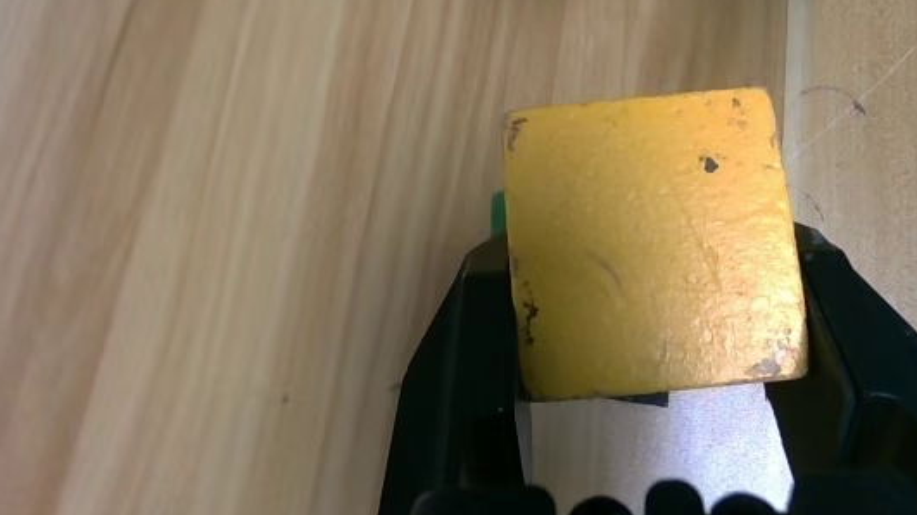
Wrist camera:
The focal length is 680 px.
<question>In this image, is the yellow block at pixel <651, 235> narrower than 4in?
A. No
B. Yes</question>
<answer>B.</answer>
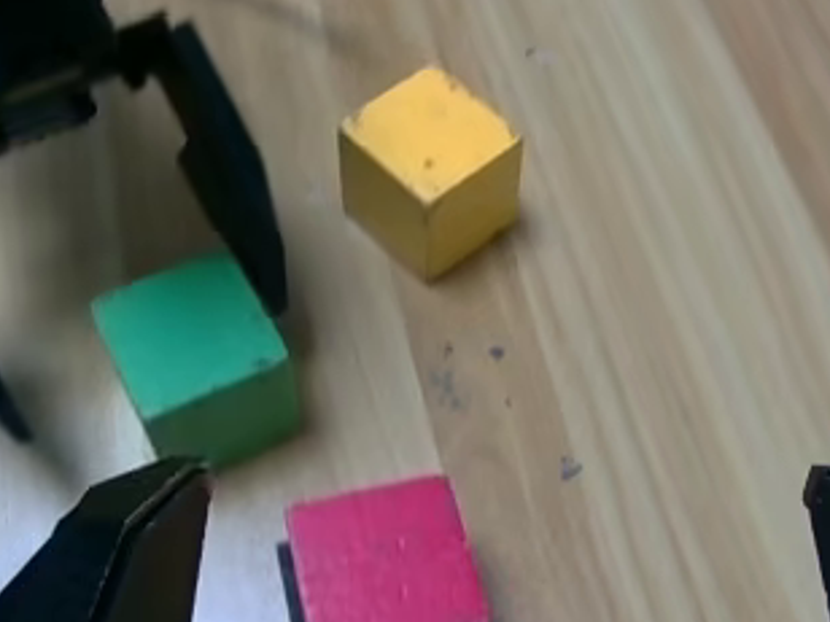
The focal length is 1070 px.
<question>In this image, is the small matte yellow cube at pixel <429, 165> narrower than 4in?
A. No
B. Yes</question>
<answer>B.</answer>
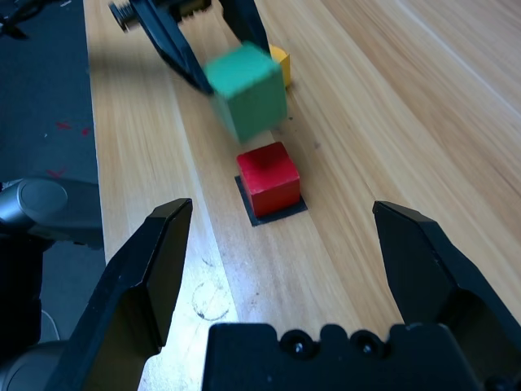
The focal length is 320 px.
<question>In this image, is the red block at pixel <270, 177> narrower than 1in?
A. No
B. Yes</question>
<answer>A.</answer>
